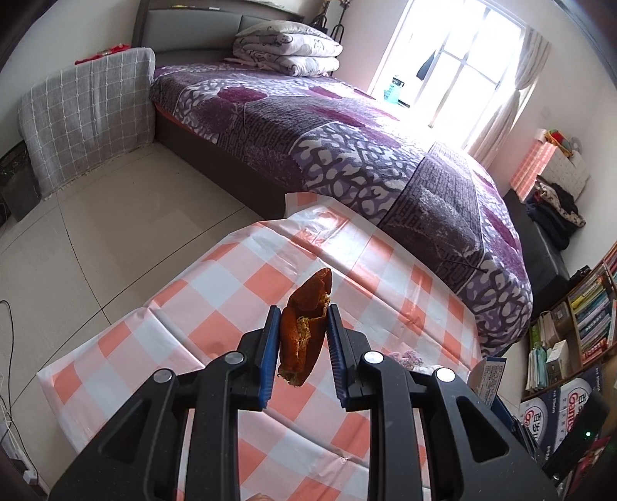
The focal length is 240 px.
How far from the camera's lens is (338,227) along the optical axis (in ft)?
1.539

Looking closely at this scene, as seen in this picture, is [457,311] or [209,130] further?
[209,130]

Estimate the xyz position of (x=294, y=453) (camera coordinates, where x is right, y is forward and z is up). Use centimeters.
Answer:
(-1.1, 20.9, -23.5)

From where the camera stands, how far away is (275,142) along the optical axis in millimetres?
579

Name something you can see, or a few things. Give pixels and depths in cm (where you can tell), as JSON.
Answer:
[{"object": "grey-covered chair", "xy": [89, 119]}, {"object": "checked table", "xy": [216, 293], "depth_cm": 31.3}]

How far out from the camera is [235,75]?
883mm

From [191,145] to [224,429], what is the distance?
97.9cm

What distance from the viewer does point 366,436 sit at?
0.788 feet

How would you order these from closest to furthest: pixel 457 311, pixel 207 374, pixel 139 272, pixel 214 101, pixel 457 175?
1. pixel 207 374
2. pixel 457 311
3. pixel 139 272
4. pixel 214 101
5. pixel 457 175

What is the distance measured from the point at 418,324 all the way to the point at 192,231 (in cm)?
66.4

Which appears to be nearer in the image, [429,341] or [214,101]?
[429,341]

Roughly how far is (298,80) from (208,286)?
1.336 meters

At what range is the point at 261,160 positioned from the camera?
62.1 cm

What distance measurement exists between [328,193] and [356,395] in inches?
21.58

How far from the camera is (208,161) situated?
0.783 m

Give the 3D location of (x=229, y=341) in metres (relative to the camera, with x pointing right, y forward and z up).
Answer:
(-0.094, 0.278, -0.109)

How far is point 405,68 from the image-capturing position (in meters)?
1.802

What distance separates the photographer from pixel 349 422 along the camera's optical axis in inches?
9.83
